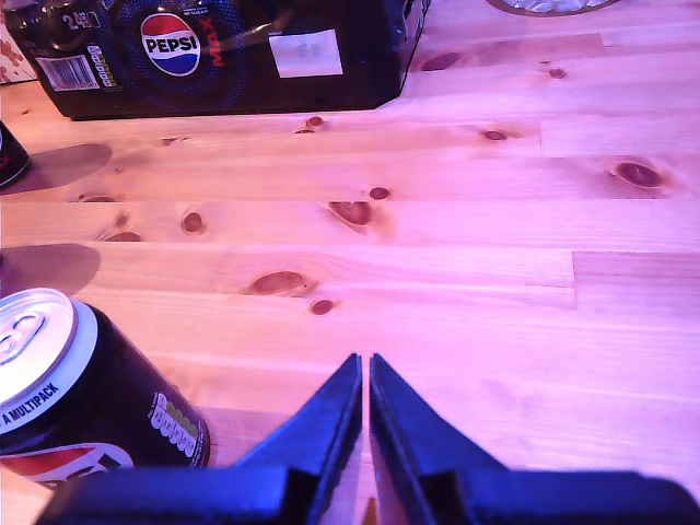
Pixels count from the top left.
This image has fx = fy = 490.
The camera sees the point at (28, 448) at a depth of 0.171 m.
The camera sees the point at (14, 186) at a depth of 0.489 m.
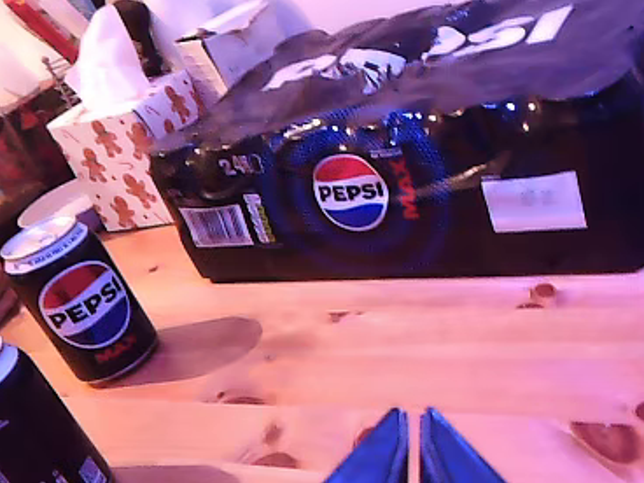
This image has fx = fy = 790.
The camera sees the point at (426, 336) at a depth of 0.499 m.
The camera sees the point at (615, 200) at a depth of 0.454 m.
